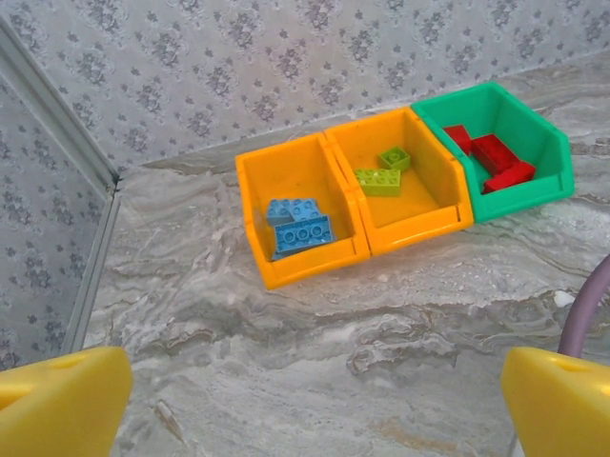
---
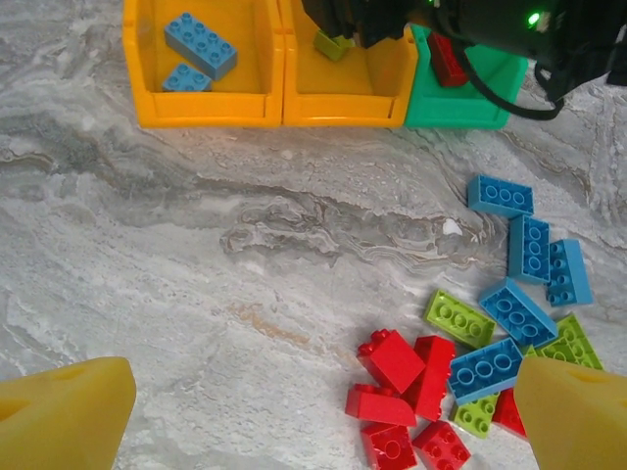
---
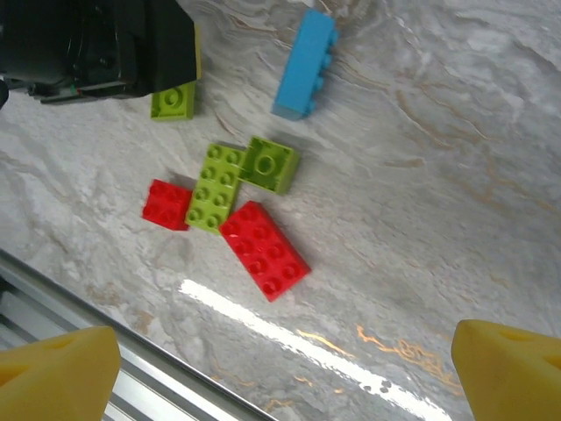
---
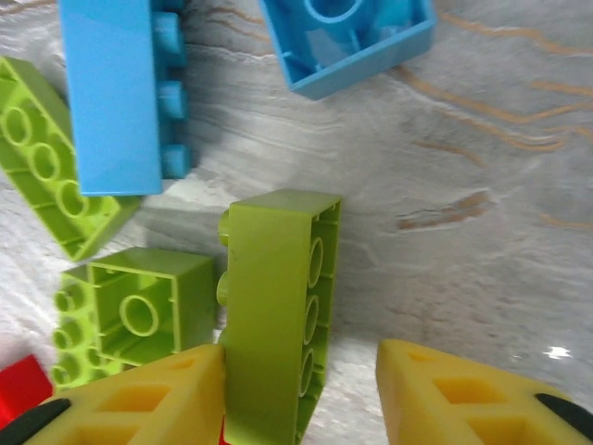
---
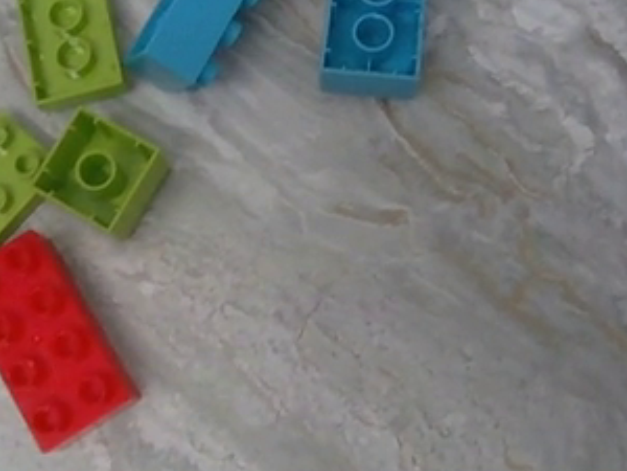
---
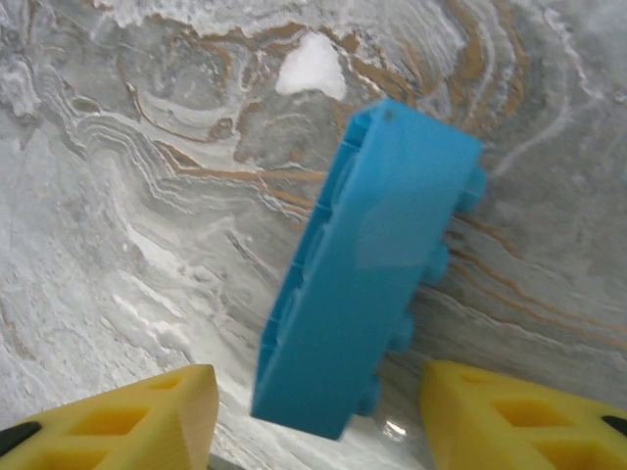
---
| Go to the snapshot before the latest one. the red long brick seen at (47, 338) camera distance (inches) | 9.8 |
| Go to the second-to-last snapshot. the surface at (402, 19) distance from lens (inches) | 10.7 |
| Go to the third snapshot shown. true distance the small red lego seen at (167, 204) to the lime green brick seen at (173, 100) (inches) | 3.1 |
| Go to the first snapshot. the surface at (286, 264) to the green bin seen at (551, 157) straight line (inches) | 12.8 |
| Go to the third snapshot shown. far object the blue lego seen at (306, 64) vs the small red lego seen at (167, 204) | small red lego |
